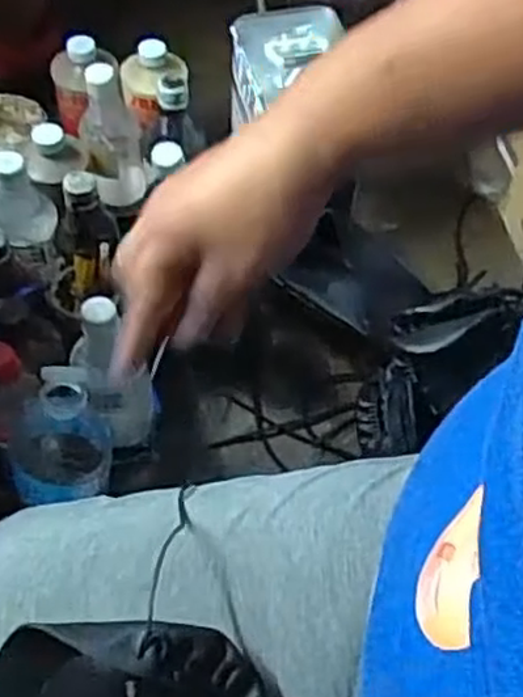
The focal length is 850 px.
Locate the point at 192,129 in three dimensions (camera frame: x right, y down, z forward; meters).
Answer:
(-0.071, -0.224, 0.912)

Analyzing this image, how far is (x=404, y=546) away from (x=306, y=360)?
25.29 inches

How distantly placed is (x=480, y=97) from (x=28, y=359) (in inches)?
19.72

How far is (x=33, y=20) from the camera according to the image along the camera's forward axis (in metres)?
1.09

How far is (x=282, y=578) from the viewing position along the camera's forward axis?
34.5 cm

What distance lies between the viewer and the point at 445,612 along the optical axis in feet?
0.72

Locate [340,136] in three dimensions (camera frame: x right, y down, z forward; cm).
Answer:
(3.4, -8.7, 36.7)

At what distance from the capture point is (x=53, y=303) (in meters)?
0.81

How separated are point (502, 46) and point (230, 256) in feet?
0.47

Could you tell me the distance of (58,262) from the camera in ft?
2.75

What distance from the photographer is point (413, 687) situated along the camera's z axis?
218 mm

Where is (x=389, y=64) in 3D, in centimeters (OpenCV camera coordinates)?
(5.2, -11.2, 34.9)

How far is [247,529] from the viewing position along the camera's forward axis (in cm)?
36.3

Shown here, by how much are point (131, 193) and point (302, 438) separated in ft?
1.13

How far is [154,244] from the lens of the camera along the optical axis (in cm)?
39.3

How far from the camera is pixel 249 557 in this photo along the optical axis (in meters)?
0.35
